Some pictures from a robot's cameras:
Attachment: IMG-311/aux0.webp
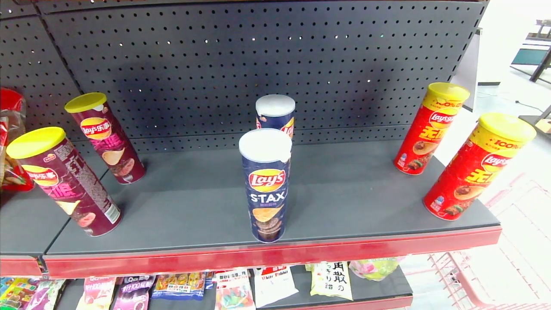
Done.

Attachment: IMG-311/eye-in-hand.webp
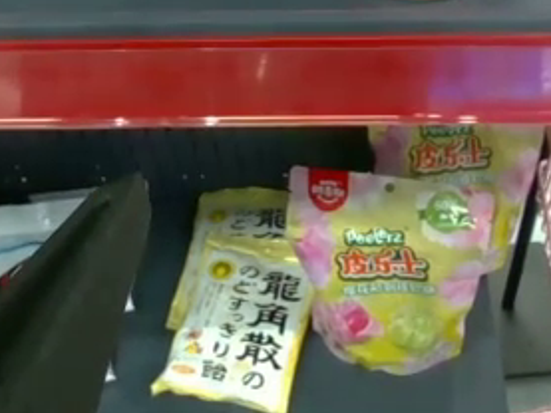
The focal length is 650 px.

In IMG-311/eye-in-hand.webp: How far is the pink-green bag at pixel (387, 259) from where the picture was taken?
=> Approximately 55.1 centimeters.
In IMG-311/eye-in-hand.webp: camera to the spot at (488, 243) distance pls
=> The depth is 52.7 centimeters.
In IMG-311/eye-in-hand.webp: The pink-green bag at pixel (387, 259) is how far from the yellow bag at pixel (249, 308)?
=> Roughly 18.2 centimeters in a straight line.
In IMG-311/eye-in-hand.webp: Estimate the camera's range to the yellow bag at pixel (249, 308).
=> I'd estimate 67.3 centimeters.
